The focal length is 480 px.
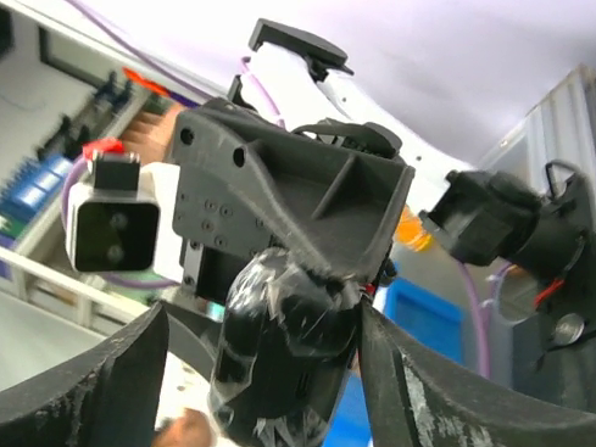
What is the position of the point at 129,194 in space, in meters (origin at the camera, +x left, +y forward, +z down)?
(0.085, 0.239, -0.015)

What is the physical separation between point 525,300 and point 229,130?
445mm

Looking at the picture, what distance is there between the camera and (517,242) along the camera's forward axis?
0.459m

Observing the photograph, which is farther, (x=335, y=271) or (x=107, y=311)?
(x=107, y=311)

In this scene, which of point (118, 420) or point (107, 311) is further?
point (107, 311)

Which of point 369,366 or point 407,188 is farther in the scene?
point 407,188

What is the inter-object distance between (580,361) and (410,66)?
0.449m

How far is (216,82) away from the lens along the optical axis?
0.777 metres

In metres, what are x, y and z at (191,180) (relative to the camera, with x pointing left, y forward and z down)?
(0.048, 0.217, -0.019)

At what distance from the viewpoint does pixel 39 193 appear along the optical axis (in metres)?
2.308

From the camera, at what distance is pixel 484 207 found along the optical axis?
1.427ft

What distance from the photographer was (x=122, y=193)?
237 millimetres

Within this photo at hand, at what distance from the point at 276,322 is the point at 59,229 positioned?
8.001ft

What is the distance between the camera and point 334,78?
20.50 inches

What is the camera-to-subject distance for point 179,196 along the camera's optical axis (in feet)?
0.728

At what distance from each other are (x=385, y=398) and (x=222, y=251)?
129 millimetres

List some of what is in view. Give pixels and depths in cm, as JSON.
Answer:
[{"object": "charging case", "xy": [284, 385], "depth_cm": 13.6}]

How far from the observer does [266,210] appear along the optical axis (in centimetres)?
16.1
